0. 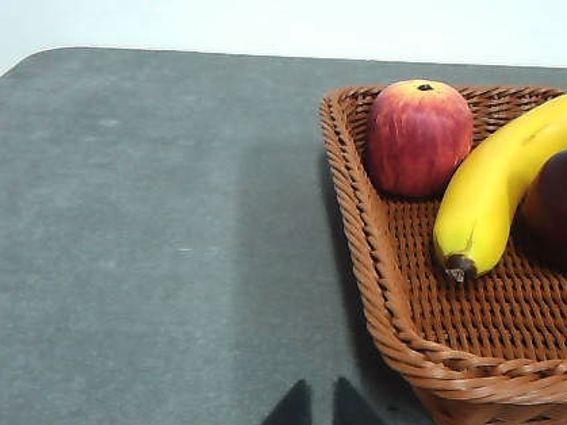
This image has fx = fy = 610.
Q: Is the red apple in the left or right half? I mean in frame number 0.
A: right
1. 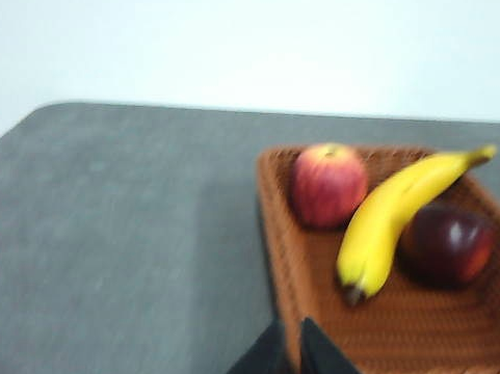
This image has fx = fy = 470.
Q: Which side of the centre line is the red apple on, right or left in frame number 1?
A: right
